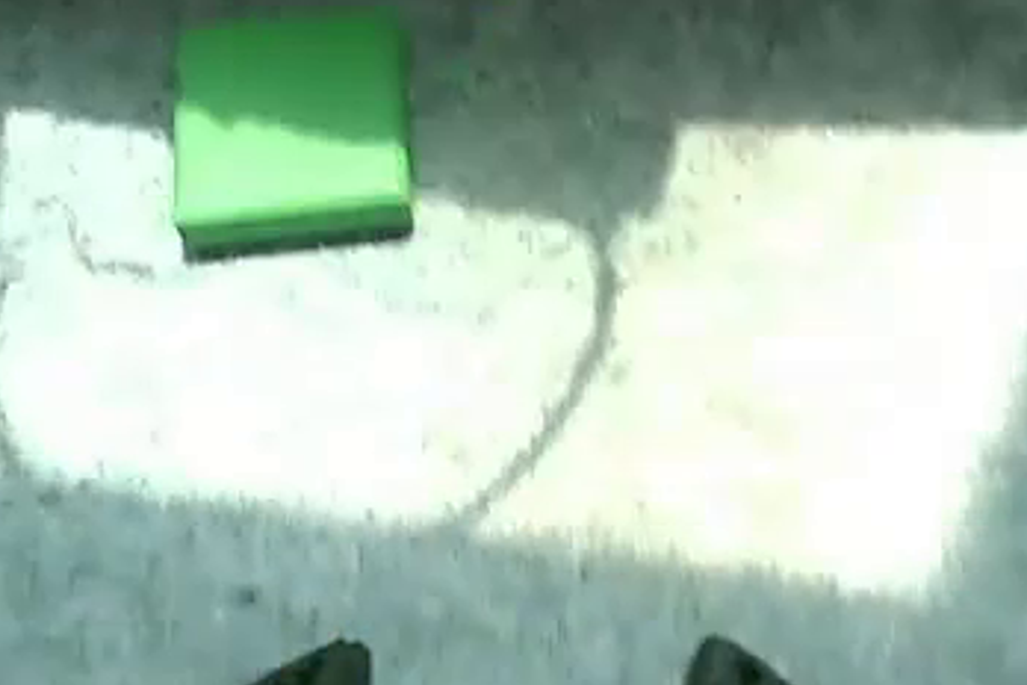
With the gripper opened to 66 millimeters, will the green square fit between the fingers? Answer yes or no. yes
